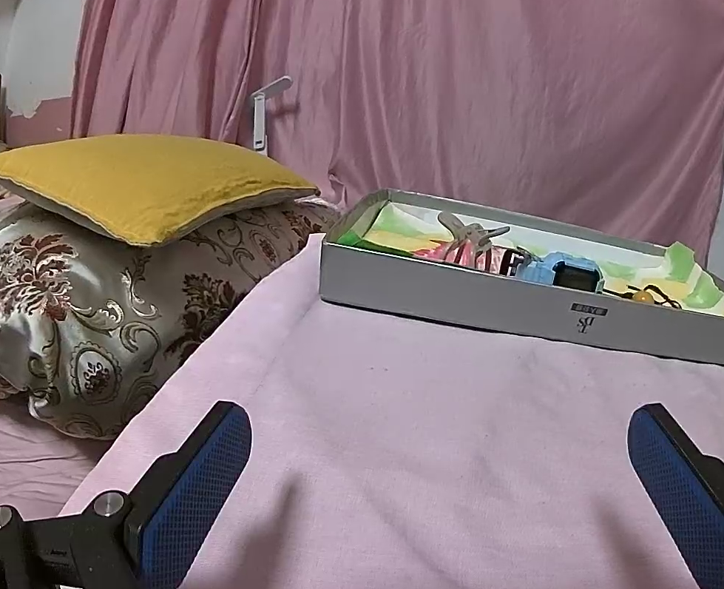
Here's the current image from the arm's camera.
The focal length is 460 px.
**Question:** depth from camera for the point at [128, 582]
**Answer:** 5.3 cm

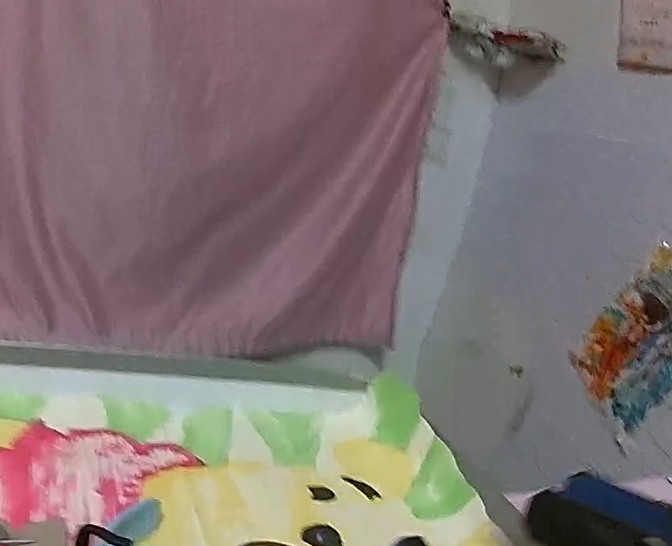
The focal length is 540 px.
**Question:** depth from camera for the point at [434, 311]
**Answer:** 165.1 cm

